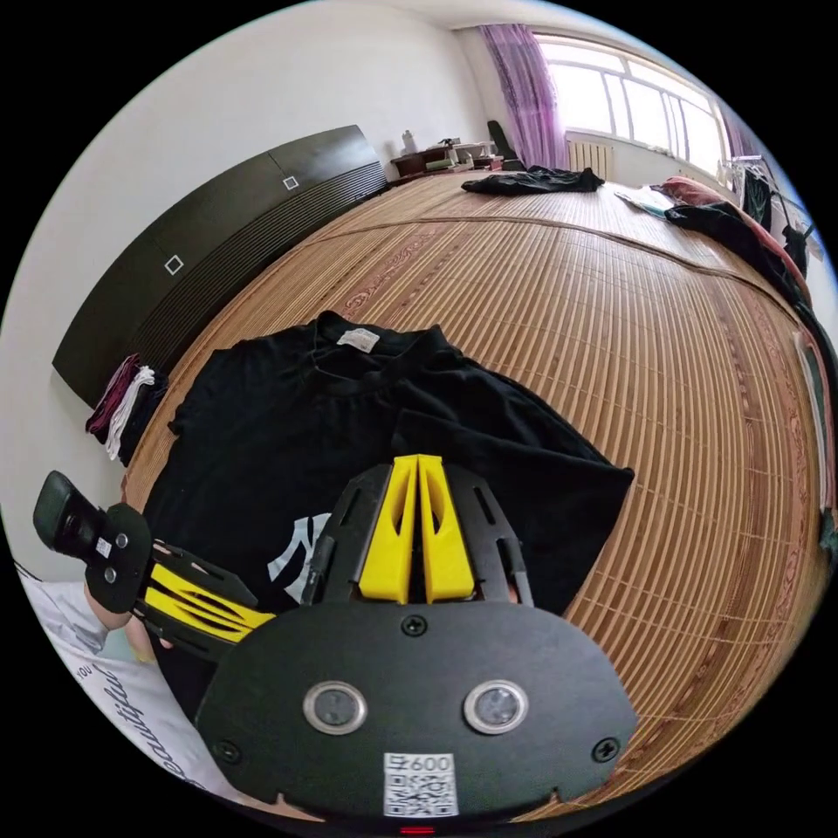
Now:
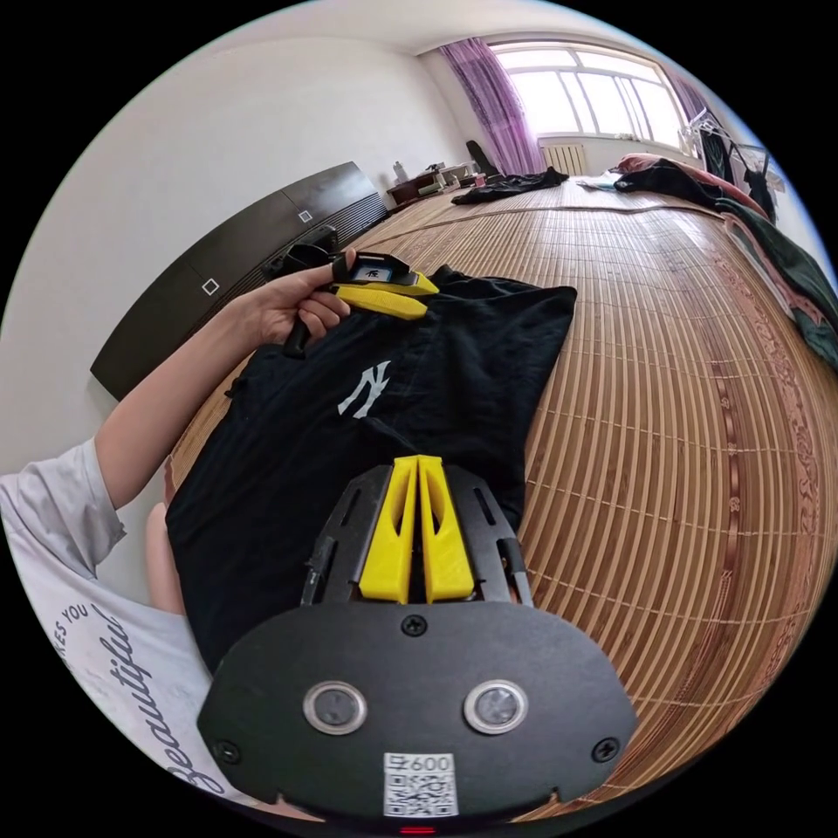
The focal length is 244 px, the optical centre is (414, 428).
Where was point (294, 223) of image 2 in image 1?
[276, 191]
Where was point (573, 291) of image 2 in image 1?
[633, 481]
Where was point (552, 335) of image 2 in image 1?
[572, 577]
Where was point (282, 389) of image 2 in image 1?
[213, 475]
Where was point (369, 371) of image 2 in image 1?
[305, 521]
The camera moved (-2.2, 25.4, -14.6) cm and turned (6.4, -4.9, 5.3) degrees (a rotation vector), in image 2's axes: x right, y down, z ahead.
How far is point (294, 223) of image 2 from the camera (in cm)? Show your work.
Same point in image 1: (276, 191)
Lens distortion: too large to triangulate
Estimated depth ≈ 147.8 cm
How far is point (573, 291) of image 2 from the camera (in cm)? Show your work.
Same point in image 1: (633, 481)
Lens distortion: too large to triangulate
Estimated depth ≈ 29.0 cm
